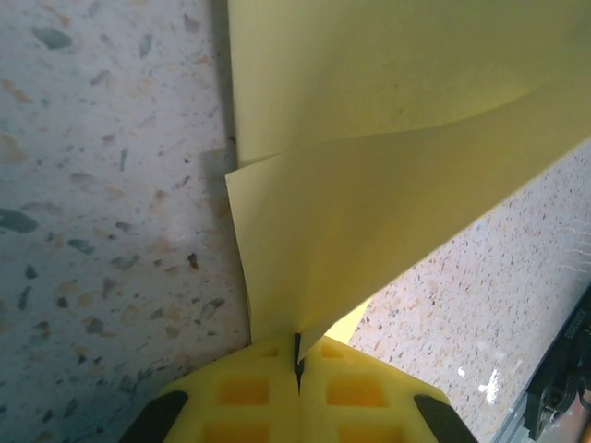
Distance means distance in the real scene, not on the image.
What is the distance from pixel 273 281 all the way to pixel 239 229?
16 mm

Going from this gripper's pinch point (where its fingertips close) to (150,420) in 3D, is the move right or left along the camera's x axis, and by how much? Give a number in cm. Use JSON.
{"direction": "left", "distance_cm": 2.4}

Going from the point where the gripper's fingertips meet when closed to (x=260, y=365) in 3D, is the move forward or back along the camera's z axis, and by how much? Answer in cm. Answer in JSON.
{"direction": "back", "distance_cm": 2.1}

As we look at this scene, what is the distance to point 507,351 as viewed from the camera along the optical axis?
23.1 centimetres

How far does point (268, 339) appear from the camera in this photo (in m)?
0.086

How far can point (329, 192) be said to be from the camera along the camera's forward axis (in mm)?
88

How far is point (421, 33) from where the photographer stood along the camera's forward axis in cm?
10.1

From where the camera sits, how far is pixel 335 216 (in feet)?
0.296

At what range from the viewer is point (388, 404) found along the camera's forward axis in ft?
0.197

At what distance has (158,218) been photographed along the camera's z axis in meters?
0.065

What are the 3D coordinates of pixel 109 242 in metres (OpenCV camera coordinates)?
(-0.031, 0.004, 0.060)

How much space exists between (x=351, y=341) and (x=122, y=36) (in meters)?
0.099

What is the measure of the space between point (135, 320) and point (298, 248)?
0.127 ft

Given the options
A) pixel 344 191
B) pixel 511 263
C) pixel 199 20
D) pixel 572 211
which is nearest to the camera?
pixel 199 20

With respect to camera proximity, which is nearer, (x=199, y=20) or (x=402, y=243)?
(x=199, y=20)

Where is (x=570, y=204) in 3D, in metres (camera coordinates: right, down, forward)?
(0.197, -0.012, 0.255)

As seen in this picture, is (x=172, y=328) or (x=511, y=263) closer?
(x=172, y=328)

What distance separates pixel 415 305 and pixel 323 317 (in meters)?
0.056

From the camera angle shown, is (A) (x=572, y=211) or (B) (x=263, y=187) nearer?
(B) (x=263, y=187)

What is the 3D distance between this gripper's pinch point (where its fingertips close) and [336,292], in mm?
18

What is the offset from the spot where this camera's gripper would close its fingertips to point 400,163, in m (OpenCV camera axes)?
(0.026, -0.049, 0.002)

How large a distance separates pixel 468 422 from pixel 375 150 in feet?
0.649

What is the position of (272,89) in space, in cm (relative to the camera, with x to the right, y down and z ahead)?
(-0.5, -2.7, 7.4)

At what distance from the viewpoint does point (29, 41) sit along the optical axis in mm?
48

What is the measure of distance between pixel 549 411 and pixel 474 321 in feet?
0.744

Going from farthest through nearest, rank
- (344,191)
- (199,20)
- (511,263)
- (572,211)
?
(572,211), (511,263), (344,191), (199,20)

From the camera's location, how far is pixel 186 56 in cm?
6.2
